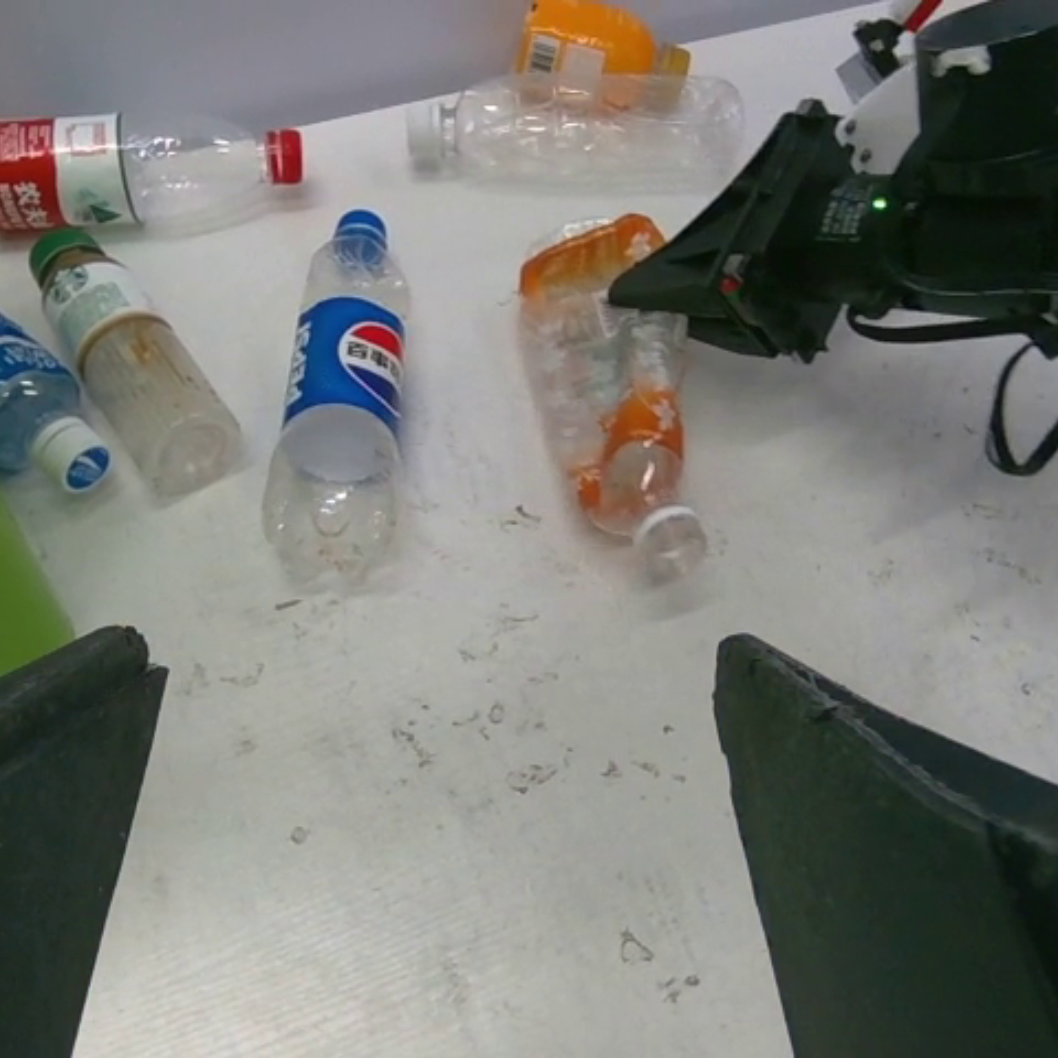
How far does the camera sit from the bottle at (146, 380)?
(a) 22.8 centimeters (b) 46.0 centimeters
(b)
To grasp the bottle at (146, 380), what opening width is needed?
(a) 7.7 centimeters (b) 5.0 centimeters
(b)
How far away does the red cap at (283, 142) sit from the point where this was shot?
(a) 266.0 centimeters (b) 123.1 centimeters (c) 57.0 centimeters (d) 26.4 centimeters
(c)
